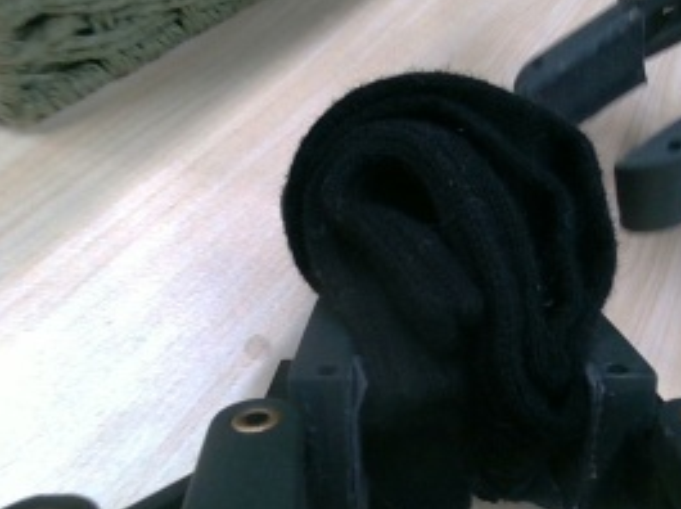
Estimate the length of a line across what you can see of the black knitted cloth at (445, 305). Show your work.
Physical size ≈ 3.6 cm
Edge pixels: (349, 331), (613, 260)
Size in pixels = sqrt((613 - 349)^2 + (331 - 260)^2) = 273 px
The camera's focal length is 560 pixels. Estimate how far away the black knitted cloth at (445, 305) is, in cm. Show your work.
Distance = focal length * physical size / size in pixels = 560 * 3.6 / 273 = 7.4 cm
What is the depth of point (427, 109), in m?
0.08
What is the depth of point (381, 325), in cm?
7.1
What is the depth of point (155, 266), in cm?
13.1
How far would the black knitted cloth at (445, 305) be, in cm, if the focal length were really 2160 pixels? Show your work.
Distance = focal length * physical size / size in pixels = 2160 * 3.6 / 273 = 28.5 cm
